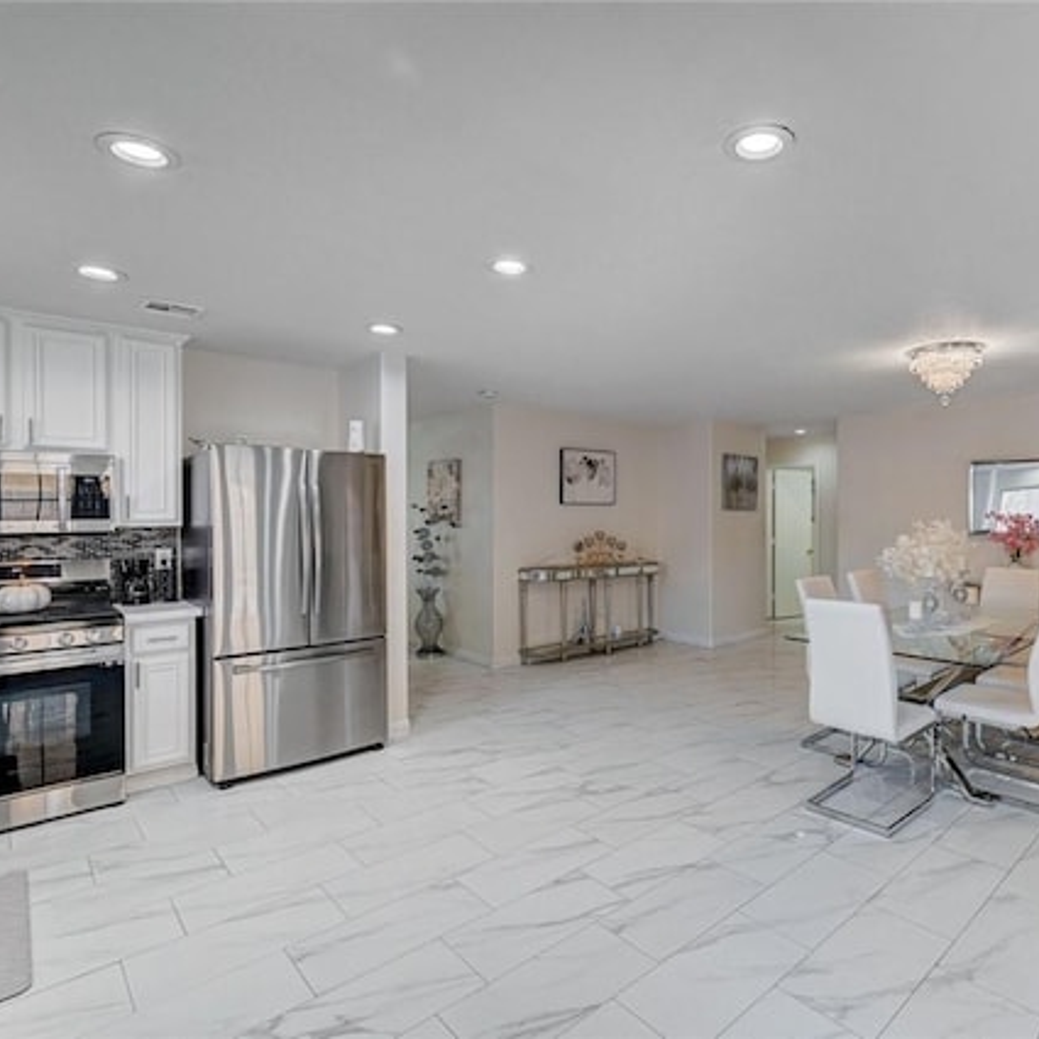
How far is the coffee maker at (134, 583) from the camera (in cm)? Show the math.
Edge pixels: (132, 556), (132, 605)
Real size: about 27.9 cm
Size in pixels = 605 - 556 = 49 px
Focal length: about 680 px
Depth = focal length * real size / size in pixels = 680 * 27.9 / 49 = 387.2 cm
